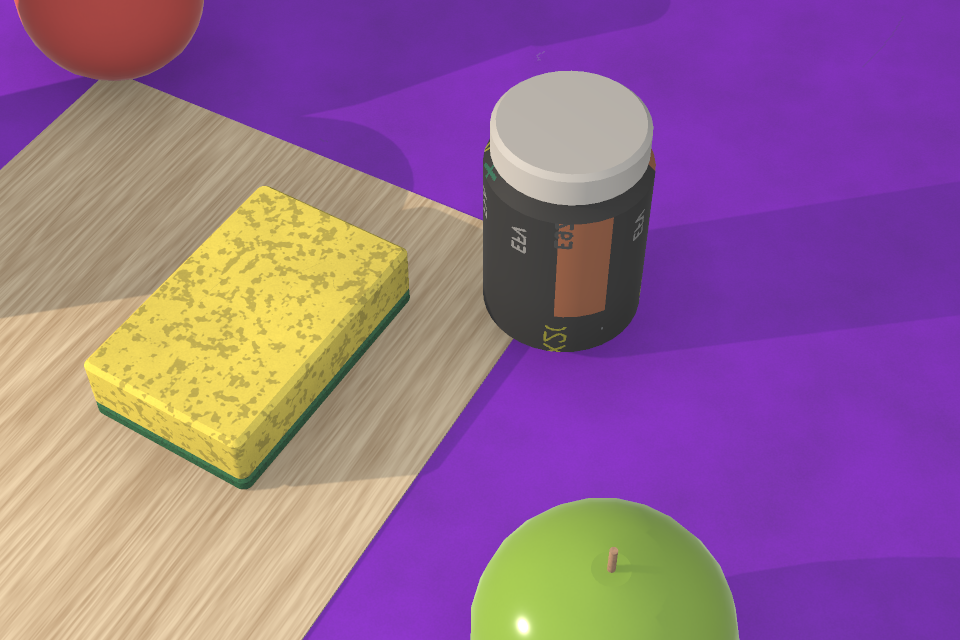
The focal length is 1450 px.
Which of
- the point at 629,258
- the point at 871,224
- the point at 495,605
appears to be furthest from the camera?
the point at 871,224

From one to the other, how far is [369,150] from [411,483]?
177 millimetres

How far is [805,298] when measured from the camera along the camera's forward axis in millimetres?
587

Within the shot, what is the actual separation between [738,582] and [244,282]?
213 millimetres

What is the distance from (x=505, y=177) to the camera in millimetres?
509

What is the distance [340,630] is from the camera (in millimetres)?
492

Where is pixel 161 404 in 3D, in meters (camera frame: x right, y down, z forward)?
(-0.113, 0.030, 0.517)

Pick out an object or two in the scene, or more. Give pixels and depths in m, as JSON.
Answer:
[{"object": "sponge", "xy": [250, 335], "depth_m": 0.536}]

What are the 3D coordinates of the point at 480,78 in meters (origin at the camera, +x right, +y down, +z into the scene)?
(0.000, -0.112, 0.674)

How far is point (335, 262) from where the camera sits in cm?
55.9

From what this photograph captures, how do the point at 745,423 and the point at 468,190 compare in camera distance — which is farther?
the point at 468,190

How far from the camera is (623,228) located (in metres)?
0.517

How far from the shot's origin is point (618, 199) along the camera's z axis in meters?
0.509

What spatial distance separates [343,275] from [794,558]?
19.6 centimetres

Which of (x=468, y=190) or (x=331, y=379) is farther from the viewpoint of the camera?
(x=468, y=190)

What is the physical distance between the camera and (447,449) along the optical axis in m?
0.540

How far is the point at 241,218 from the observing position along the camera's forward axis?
22.61 inches

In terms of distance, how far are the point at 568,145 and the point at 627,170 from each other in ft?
0.073
